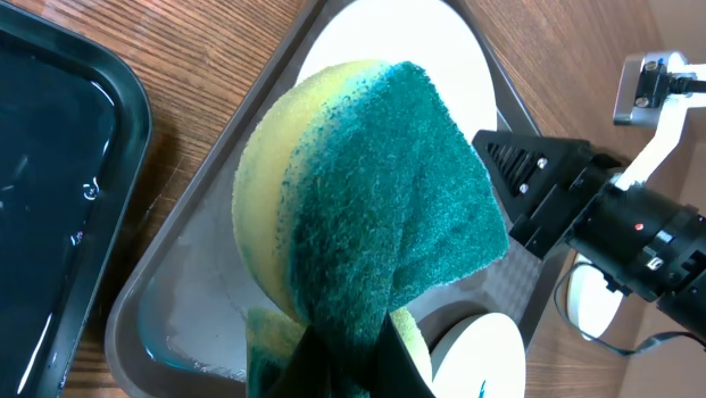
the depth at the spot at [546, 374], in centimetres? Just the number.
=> 49.2
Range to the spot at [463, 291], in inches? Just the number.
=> 13.3
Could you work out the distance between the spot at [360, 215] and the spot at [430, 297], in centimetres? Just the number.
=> 25.8
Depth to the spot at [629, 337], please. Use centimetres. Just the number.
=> 70.4
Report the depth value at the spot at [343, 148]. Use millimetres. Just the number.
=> 71
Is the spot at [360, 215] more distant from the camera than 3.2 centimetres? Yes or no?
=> yes
